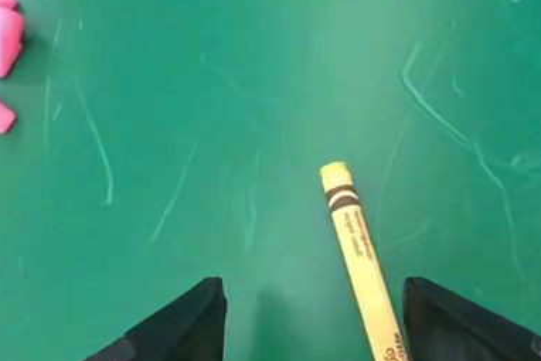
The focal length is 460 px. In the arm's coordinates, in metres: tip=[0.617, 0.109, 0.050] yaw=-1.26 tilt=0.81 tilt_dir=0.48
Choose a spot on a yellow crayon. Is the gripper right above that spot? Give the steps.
Yellow crayon: at (376, 307)
Going straight down, the gripper lands at: (321, 321)
Error right in the image ≈ 0.015 m
Error up in the image ≈ 0.001 m
Image right, in the arm's axes = (cos(yaw), sin(yaw)) = (cos(-1.26), sin(-1.26)) = (0.306, -0.952)
Image up, in the arm's axes = (-sin(yaw), cos(yaw)) = (0.952, 0.306)
Move = error right × image right + error up × image up = 0.015 × (0.306, -0.952) + 0.001 × (0.952, 0.306) = (0.006, -0.014) m
Target = tip + move = (0.617, 0.109) + (0.006, -0.014) = (0.623, 0.095) m
Distance to move = √(0.006² + (-0.014)²) = 0.015 m
Lined up (within 0.02 m)? 0.015 < 0.02, so yes
